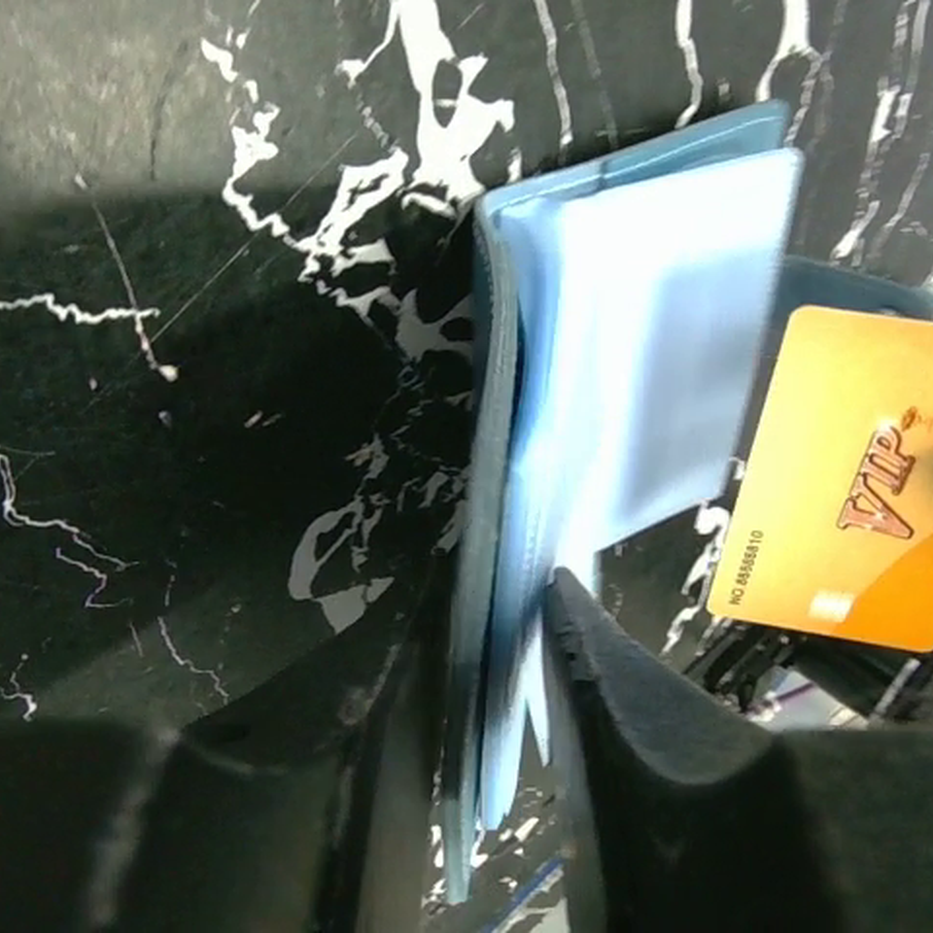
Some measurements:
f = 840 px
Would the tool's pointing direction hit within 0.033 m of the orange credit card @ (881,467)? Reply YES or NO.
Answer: NO
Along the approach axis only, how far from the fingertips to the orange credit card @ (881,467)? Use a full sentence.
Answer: To be level with the orange credit card @ (881,467), the gripper must still advance 2.7 cm.
